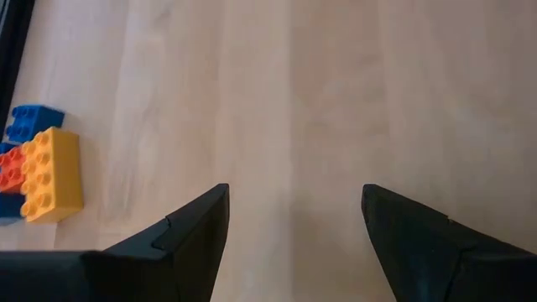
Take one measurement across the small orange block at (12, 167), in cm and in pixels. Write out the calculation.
Physical size ≈ 3.4 cm
Edges: (12, 148), (12, 192)
Size in pixels = 192 - 148 = 44 px
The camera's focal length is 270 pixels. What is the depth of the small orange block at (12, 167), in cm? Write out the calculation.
Distance = focal length × physical size / size in pixels = 270 × 3.4 / 44 = 20.9 cm
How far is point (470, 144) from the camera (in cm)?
10.9
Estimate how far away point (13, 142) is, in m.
0.22
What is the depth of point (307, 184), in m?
0.13
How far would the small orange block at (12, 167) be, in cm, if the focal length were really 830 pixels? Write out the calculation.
Distance = focal length × physical size / size in pixels = 830 × 3.4 / 44 = 64.1 cm
